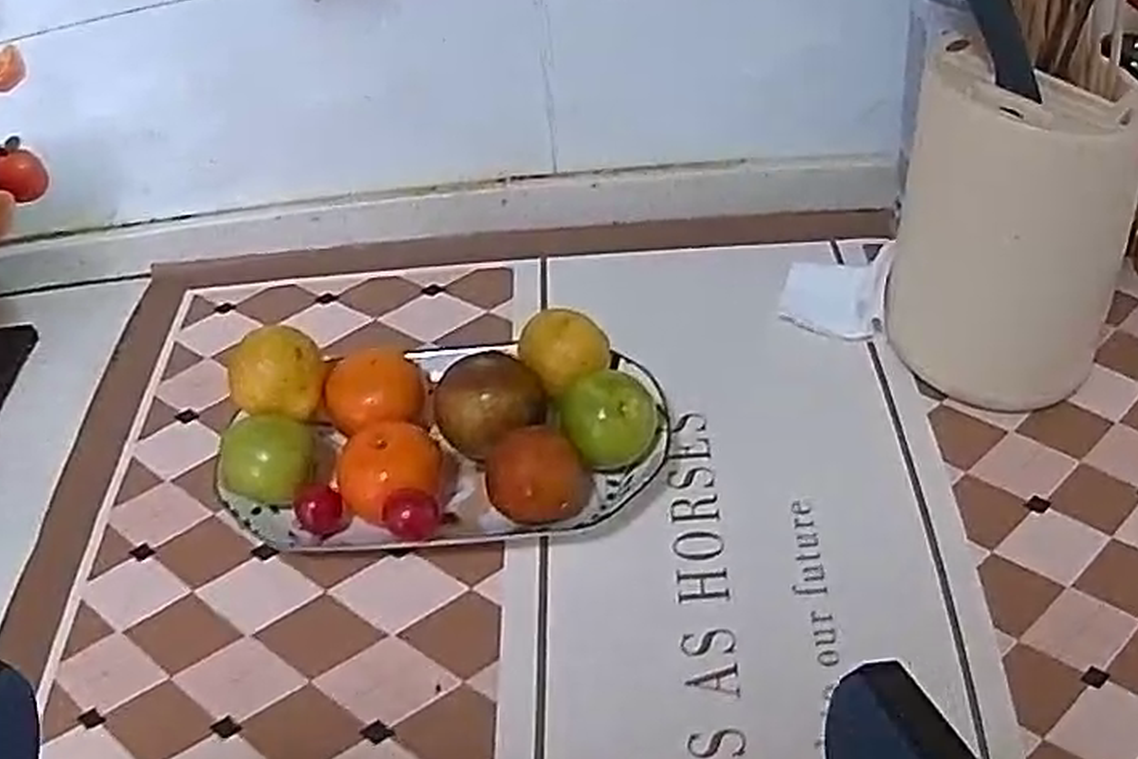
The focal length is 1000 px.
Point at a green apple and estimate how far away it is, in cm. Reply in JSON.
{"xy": [609, 409], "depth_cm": 54.8}
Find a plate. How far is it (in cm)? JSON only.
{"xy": [466, 504], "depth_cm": 58.5}
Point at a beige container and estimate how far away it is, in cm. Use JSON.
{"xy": [1010, 251], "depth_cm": 49.7}
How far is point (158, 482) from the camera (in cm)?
65.1
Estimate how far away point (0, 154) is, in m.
0.774
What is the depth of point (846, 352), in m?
0.631
